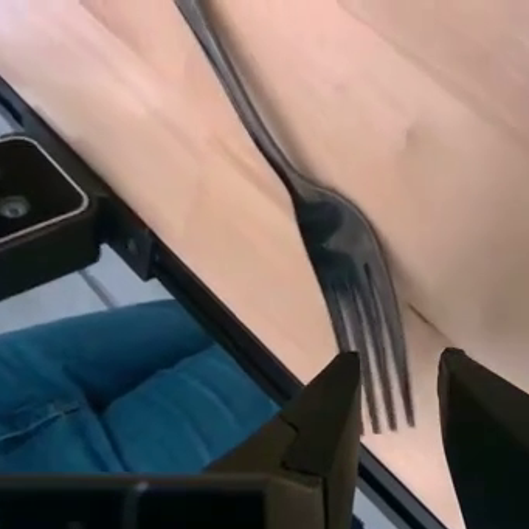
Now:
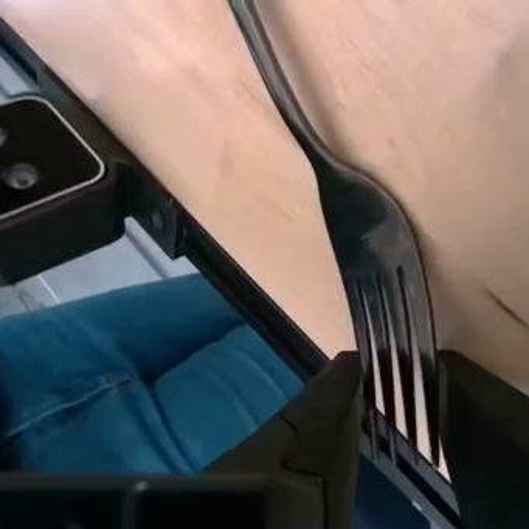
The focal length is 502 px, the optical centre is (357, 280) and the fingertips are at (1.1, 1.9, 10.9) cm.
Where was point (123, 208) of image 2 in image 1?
[98, 236]
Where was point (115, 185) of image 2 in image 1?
[96, 215]
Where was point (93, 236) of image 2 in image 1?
[75, 259]
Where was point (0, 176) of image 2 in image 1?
out of view
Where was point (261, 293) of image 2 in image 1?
[227, 309]
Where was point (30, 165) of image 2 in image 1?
[21, 197]
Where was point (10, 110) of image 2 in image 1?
[1, 149]
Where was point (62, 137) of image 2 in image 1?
[50, 173]
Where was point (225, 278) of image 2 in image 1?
[194, 296]
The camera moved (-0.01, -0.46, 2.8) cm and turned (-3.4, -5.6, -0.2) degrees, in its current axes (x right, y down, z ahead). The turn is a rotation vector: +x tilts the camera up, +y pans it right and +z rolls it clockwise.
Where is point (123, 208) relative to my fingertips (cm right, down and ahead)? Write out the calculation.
Same point in image 1: (98, 236)
Lens distortion: small
With the camera's turn undone = (98, 236) rotated by (3.4, 5.6, 0.2) degrees = (156, 208)
Parallax in x = 156 - 123 = 33 px
Pixels from centre = 156 - 357 = -201 px
Depth = (focal length · move right - pixels from centre · move ahead) / parallax = (502 · (-0.01) - (-201) · 2.8) / 33 = (-5.02 - (-562.8)) / 33 = 557.78 / 33 = 16.9 cm
Right of the camera = (x - centre x) · depth / focal length = (123 - 357) · 16.9 / 502 = -7.9 cm
Down from the camera = (y - centre y) · depth / focal length = (208 - 280) · 16.9 / 502 = -2.4 cm
Offset = (right, down, depth) - fingertips = (-7.9, -2.4, 16.9) - (1.1, 1.9, 10.9) = (-9.0, -4.3, 6.0) cm
If I closed now, would that point be between the fingertips? no
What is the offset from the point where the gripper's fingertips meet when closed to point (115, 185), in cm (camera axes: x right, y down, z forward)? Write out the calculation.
Same point in image 1: (96, 215)
Lens distortion: small
With the camera's turn undone = (96, 215) rotated by (3.4, 5.6, 0.2) degrees = (154, 187)
Parallax in x = 154 - 115 = 39 px
Pixels from centre = 154 - 357 = -203 px
Depth = (focal length · move right - pixels from centre · move ahead) / parallax = (502 · (-0.01) - (-203) · 2.8) / 39 = (-5.02 - (-568.4)) / 39 = 563.38 / 39 = 14.4 cm
Right of the camera = (x - centre x) · depth / focal length = (115 - 357) · 14.4 / 502 = -6.9 cm
Down from the camera = (y - centre y) · depth / focal length = (185 - 280) · 14.4 / 502 = -2.7 cm
Offset = (right, down, depth) - fingertips = (-6.9, -2.7, 14.4) - (1.1, 1.9, 10.9) = (-8.0, -4.6, 3.5) cm
If I closed now, would that point be between the fingertips? no
